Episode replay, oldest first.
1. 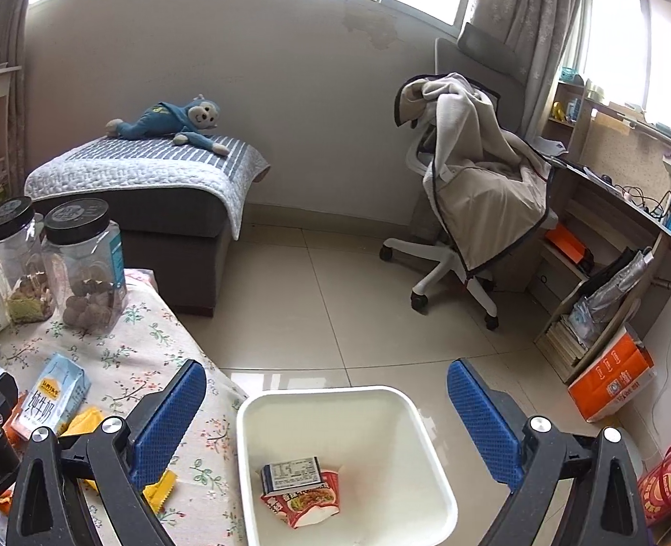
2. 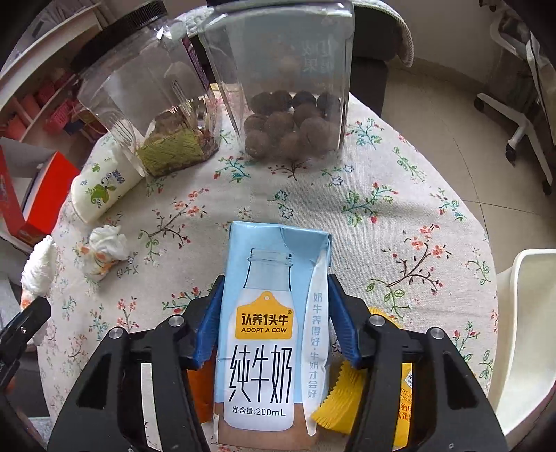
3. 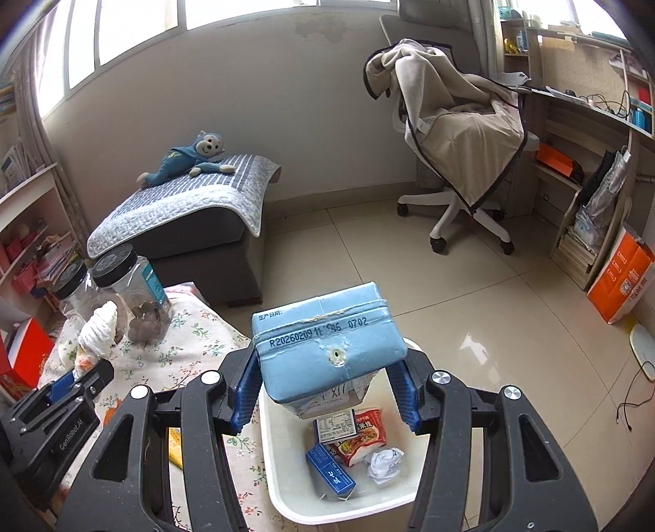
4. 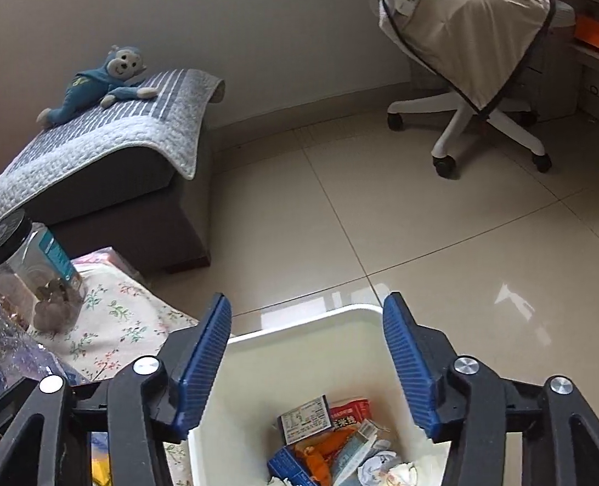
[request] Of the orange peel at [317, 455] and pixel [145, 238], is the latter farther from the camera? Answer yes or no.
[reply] Yes.
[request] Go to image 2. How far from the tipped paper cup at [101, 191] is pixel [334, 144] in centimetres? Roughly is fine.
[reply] About 22 cm.
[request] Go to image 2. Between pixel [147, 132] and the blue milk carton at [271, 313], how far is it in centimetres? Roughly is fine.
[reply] About 18 cm.
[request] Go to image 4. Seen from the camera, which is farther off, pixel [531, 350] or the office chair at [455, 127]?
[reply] The office chair at [455, 127].
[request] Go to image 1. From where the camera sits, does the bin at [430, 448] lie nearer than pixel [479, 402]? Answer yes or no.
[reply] No.
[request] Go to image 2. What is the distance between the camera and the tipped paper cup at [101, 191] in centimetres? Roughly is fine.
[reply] About 16 cm.
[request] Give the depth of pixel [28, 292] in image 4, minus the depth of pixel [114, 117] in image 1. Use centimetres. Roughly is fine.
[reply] -48 cm.
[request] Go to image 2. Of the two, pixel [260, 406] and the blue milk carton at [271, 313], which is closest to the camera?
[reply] Pixel [260, 406].
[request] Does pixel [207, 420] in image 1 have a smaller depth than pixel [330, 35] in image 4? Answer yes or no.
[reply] Yes.
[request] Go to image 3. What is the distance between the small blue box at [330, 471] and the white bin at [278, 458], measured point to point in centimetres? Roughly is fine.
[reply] About 18 cm.
